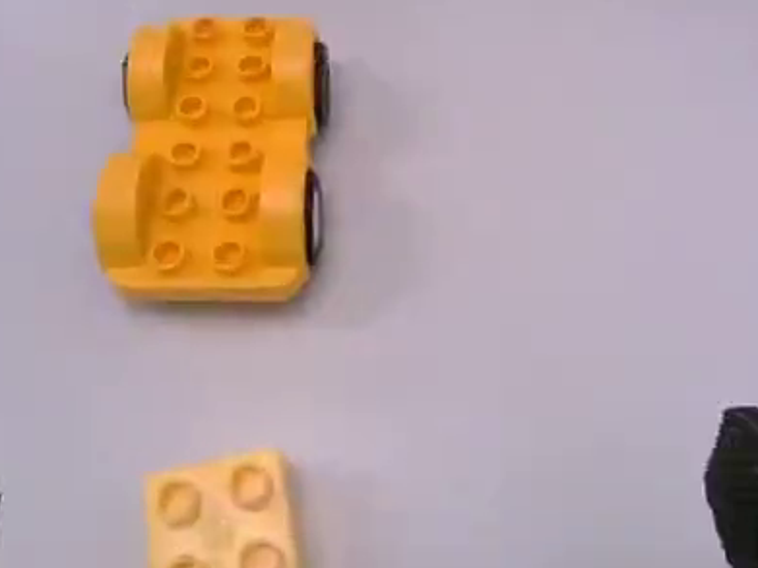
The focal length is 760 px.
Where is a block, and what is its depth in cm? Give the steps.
Location: (225, 567)
Edge pixels: (150, 551), (295, 541)
Span in the image = √((295 - 150)² + (551 - 541)²) = 145 px
Physical span ≈ 3.2 cm
Depth = focal length × physical span / span in the image = 760 × 3.2 / 145 = 16.8 cm
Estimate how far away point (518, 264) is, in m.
0.218
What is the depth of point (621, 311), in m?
0.209
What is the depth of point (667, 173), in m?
0.232
